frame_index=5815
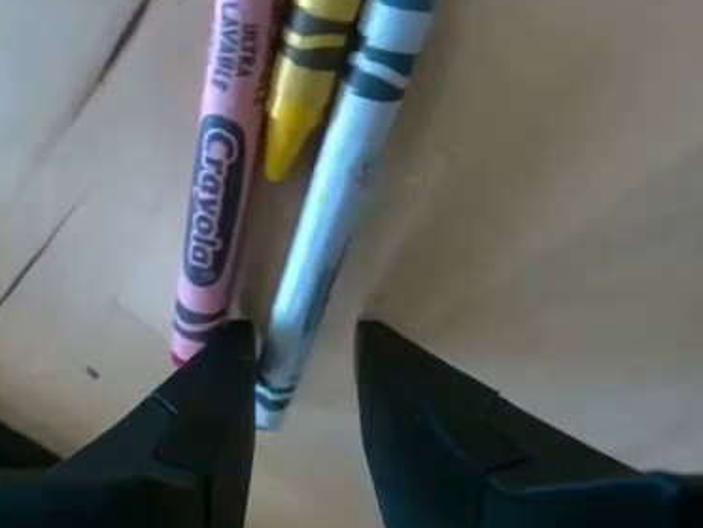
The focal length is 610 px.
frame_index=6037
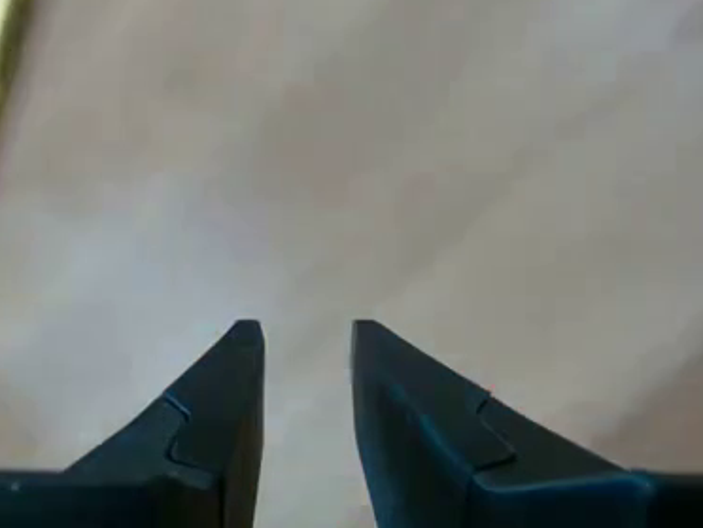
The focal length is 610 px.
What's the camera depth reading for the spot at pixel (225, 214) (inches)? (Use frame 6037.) 7.5 in
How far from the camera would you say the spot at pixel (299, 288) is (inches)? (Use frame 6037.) 7.7 in
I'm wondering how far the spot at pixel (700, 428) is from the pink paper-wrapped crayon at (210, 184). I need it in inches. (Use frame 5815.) 3.8 in
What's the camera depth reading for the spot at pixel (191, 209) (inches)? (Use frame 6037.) 7.5 in
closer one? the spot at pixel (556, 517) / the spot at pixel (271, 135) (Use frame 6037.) The spot at pixel (556, 517)
